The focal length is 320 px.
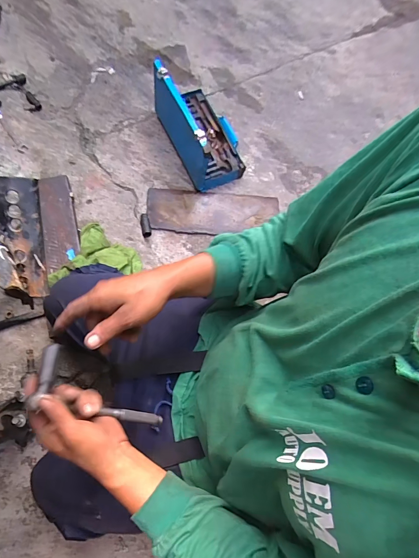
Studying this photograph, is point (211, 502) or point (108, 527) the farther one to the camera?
point (108, 527)

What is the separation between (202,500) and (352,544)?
207 millimetres

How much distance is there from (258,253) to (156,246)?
539 millimetres

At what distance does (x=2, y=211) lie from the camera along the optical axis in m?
0.339

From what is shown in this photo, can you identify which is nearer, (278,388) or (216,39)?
(278,388)

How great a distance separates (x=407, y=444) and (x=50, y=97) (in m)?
1.326

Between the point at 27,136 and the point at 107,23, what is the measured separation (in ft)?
2.150

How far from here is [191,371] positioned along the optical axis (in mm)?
492

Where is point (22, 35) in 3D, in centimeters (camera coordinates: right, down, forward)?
(-70.6, -86.8, 122.4)

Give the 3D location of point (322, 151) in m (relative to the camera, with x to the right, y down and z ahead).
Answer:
(0.347, -0.394, 1.240)

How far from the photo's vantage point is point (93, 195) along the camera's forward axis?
0.914 m

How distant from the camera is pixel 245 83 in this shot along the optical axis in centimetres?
132.2

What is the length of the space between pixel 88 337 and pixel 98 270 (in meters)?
0.325

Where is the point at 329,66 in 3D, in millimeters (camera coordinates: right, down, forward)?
(406, -750, 1445)

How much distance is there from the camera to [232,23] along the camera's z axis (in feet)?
4.806

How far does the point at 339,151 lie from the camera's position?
1.269m

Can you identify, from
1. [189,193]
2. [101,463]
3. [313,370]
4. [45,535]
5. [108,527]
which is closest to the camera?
[313,370]

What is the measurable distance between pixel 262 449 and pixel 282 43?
156.5 centimetres

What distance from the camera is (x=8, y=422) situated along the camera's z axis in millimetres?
592

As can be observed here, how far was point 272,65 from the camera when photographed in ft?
4.546

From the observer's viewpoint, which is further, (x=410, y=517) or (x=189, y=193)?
(x=189, y=193)

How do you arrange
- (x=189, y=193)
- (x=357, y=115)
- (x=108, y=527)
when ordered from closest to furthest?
(x=108, y=527)
(x=189, y=193)
(x=357, y=115)

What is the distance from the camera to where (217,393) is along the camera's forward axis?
38.1 centimetres
